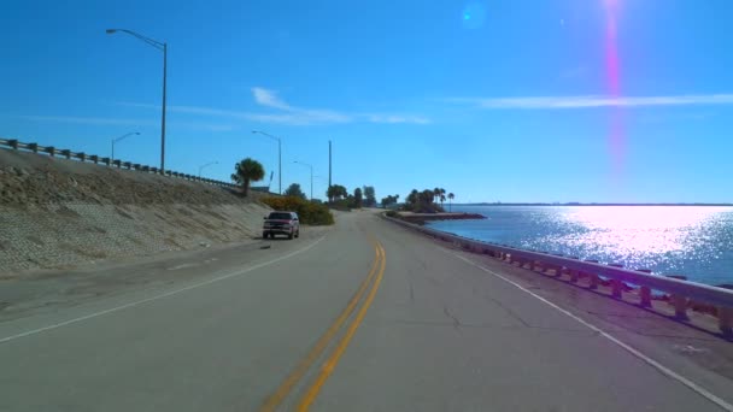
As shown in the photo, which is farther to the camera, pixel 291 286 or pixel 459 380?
pixel 291 286

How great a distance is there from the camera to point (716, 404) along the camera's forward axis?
6.61m

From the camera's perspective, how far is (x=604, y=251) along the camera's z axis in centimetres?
5225

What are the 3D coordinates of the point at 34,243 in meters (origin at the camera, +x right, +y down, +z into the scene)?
(-11.65, 1.33, 22.08)

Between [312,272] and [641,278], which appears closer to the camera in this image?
[641,278]

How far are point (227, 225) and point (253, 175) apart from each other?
3046cm

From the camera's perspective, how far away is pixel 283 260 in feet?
86.3

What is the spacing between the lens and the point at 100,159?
42.1 m

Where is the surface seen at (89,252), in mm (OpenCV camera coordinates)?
(-10814, 1814, 24594)

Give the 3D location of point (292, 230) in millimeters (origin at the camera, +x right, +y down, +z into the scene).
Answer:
(-5468, 1823, 46406)

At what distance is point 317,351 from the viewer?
8.66 m

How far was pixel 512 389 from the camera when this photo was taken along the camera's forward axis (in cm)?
688

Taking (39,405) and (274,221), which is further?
(274,221)

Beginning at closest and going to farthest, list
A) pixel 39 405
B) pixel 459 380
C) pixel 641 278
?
1. pixel 39 405
2. pixel 459 380
3. pixel 641 278

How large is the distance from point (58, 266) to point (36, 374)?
15.4 metres

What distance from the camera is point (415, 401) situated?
637 centimetres

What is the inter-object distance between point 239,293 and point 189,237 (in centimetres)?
2259

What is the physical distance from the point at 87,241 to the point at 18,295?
1152 cm

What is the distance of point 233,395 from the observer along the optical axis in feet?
21.1

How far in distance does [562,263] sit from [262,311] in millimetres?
12168

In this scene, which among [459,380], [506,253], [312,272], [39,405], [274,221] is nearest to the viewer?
[39,405]

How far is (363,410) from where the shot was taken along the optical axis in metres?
6.04

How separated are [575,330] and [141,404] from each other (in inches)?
297
